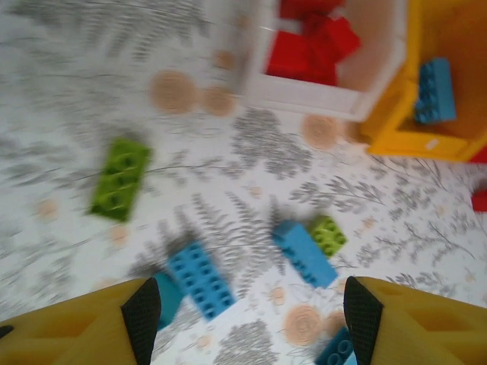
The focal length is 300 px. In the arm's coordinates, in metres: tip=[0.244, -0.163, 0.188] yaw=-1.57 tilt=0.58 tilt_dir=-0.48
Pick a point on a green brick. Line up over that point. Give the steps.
Green brick: pixel (119, 184)
Spot straight below the gripper: (191, 233)
Offset right in the image ~ -0.059 m
Offset up in the image ~ 0.042 m
Image right, in the arm's axes = (cos(yaw), sin(yaw)) = (cos(-1.57), sin(-1.57)) = (0.001, -1.000)
Image up, in the arm's axes = (-sin(yaw), cos(yaw)) = (1.000, 0.001)
Move = offset right * image right + offset up * image up = -0.059 * (0.001, -1.000) + 0.042 * (1.000, 0.001) = (0.042, 0.059) m
Goal = tip + move = (0.244, -0.163) + (0.042, 0.059) = (0.286, -0.104) m
Length of the move = sqrt(0.042**2 + 0.059**2) = 0.072 m
Lined up already (within 0.02 m)? 0.072 >= 0.02, so no
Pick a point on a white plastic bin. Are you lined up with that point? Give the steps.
White plastic bin: pixel (377, 20)
Spot straight below the gripper: (191, 233)
Offset right in the image ~ 0.155 m
Offset up in the image ~ 0.185 m
Image right, in the arm's axes = (cos(yaw), sin(yaw)) = (cos(-1.57), sin(-1.57)) = (0.001, -1.000)
Image up, in the arm's axes = (-sin(yaw), cos(yaw)) = (1.000, 0.001)
Move = offset right * image right + offset up * image up = 0.155 * (0.001, -1.000) + 0.185 * (1.000, 0.001) = (0.185, -0.155) m
Goal = tip + move = (0.244, -0.163) + (0.185, -0.155) = (0.429, -0.318) m
Length of the move = sqrt(0.185**2 + (-0.155)**2) = 0.241 m
Lined up (within 0.02 m)? 0.241 >= 0.02, so no
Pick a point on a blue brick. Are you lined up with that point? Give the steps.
Blue brick: pixel (196, 275)
Spot straight below the gripper: (191, 233)
Offset right in the image ~ 0.001 m
Offset up in the image ~ -0.033 m
Image right, in the arm's axes = (cos(yaw), sin(yaw)) = (cos(-1.57), sin(-1.57)) = (0.001, -1.000)
Image up, in the arm's axes = (-sin(yaw), cos(yaw)) = (1.000, 0.001)
Move = offset right * image right + offset up * image up = 0.001 * (0.001, -1.000) + (-0.033) * (1.000, 0.001) = (-0.033, -0.001) m
Goal = tip + move = (0.244, -0.163) + (-0.033, -0.001) = (0.211, -0.164) m
Length of the move = sqrt((-0.033)**2 + (-0.001)**2) = 0.033 m
Lined up (within 0.02 m)? 0.033 >= 0.02, so no
